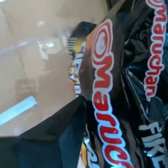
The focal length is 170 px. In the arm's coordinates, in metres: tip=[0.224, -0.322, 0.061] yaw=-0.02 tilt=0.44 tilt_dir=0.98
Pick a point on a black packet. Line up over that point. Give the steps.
Black packet: pixel (127, 81)
Where the gripper would land: (117, 104)
Gap right in the image: about -0.009 m (as if seen from straight overhead; perspective puts the point's pixel right of the landing spot)
Gap up in the image: about 0.016 m
Image right, in the arm's axes = (cos(yaw), sin(yaw)) = (cos(-0.02), sin(-0.02)) = (1.000, -0.020)
Image up, in the arm's axes = (-sin(yaw), cos(yaw)) = (0.020, 1.000)
Move = gap right * image right + gap up * image up = -0.009 * (1.000, -0.020) + 0.016 * (0.020, 1.000) = (-0.009, 0.016) m
Goal = tip + move = (0.224, -0.322) + (-0.009, 0.016) = (0.215, -0.306) m
Distance to move = sqrt((-0.009)^2 + 0.016^2) = 0.018 m
Lined up before the move (within 0.02 m)? 0.018 < 0.02, so yes
